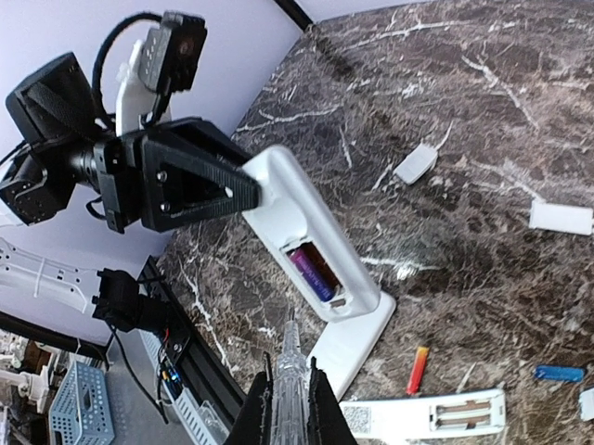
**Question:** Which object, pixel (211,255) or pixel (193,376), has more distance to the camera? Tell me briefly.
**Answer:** pixel (211,255)

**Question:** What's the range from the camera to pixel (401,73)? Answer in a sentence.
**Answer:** That's 0.420 meters.

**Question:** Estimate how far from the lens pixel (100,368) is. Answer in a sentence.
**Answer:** That's 0.649 meters.

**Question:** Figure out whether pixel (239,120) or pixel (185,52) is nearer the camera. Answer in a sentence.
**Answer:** Pixel (185,52) is closer to the camera.

